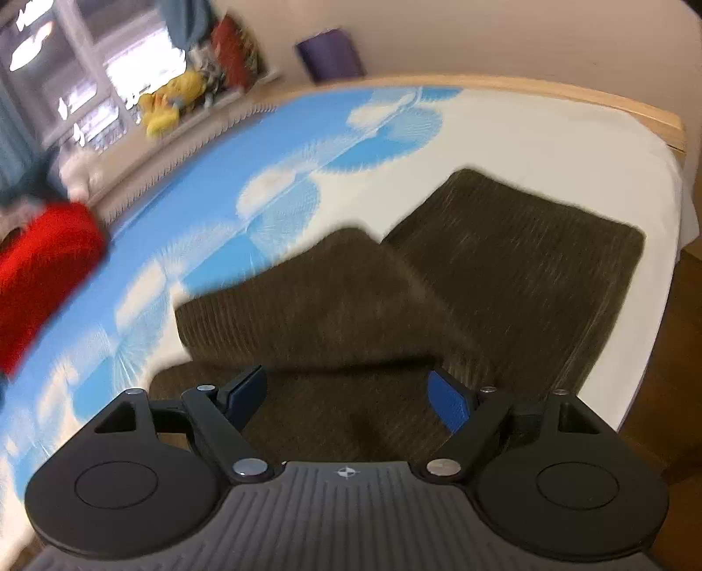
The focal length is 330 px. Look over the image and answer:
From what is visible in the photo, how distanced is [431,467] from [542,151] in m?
0.45

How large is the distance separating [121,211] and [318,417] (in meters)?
1.29

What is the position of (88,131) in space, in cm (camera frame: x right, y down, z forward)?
(-165.7, -104.1, 140.5)

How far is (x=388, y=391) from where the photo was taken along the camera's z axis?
21.7 centimetres

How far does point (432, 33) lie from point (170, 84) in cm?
110.4

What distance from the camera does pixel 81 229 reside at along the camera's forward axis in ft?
2.22

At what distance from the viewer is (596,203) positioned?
0.27m

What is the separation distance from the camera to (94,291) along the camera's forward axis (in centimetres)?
63.7

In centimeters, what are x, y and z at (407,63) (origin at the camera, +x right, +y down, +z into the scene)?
(22.5, -87.2, 100.8)

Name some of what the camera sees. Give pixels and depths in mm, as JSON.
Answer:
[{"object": "purple bin", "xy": [329, 53], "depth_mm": 1062}]

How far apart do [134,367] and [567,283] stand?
50.3 cm

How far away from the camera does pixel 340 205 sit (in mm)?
440

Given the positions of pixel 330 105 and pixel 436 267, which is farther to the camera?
pixel 330 105

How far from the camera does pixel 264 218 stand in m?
0.50

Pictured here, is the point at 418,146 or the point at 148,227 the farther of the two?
the point at 148,227

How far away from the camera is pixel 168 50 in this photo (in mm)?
1451

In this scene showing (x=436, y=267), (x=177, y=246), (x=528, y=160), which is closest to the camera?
(x=436, y=267)

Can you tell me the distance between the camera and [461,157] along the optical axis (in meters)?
0.42
